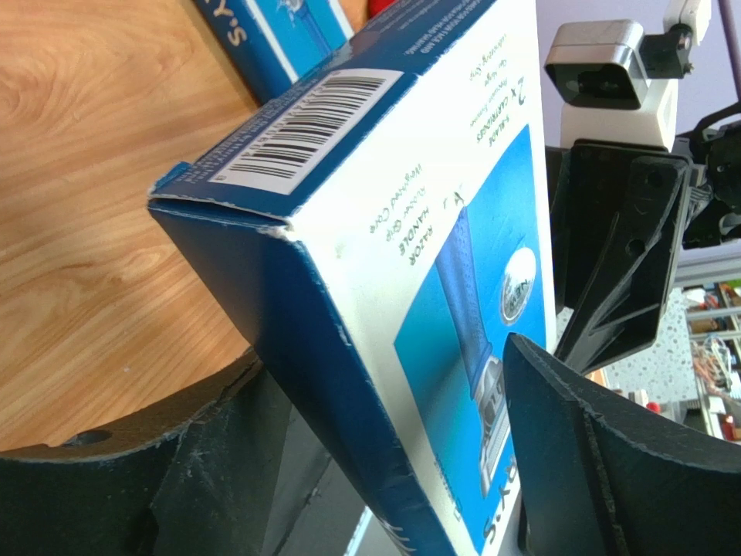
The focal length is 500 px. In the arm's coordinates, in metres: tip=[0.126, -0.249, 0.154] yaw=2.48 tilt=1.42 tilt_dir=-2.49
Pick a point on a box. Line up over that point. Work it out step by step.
Box: at (365, 231)
Spot straight below the gripper: (105, 389)
Gap right in the picture: about -0.059 m, after correcting for the viewing angle (in raw pixels, the point is right of the landing spot)
Gap up in the picture: about 0.003 m
Picture right, in the arm's axes = (cos(yaw), sin(yaw)) = (cos(2.48), sin(2.48)) = (-0.789, 0.614)
Picture up, in the arm's axes = (-sin(yaw), cos(yaw)) = (-0.614, -0.789)
Move = gap right * picture right + gap up * picture up = -0.059 * (-0.789, 0.614) + 0.003 * (-0.614, -0.789) = (0.045, -0.039) m
Target = tip + move = (0.126, -0.249) + (0.045, -0.039) = (0.171, -0.288) m
Length of the move = sqrt(0.045^2 + (-0.039)^2) = 0.060 m
Already lined up (within 0.02 m)? 0.060 >= 0.02, so no
